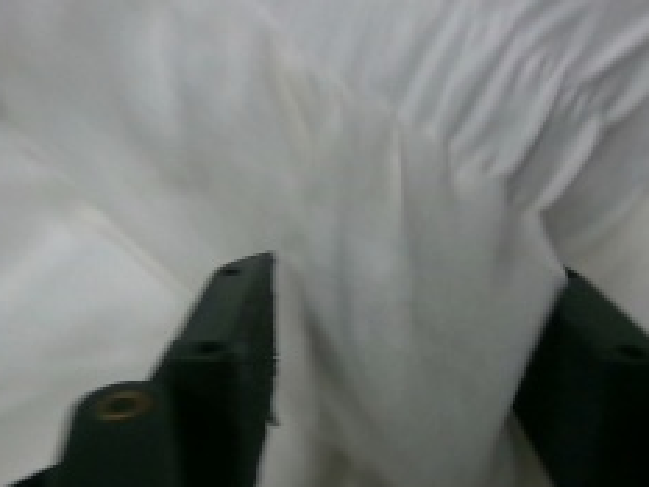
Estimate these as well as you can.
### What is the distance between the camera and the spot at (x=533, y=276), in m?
0.094

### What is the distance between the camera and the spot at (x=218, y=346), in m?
0.078

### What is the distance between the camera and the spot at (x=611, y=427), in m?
0.072

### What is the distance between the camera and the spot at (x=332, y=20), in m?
0.161

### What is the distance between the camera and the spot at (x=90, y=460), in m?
0.061

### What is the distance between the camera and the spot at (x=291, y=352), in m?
0.129

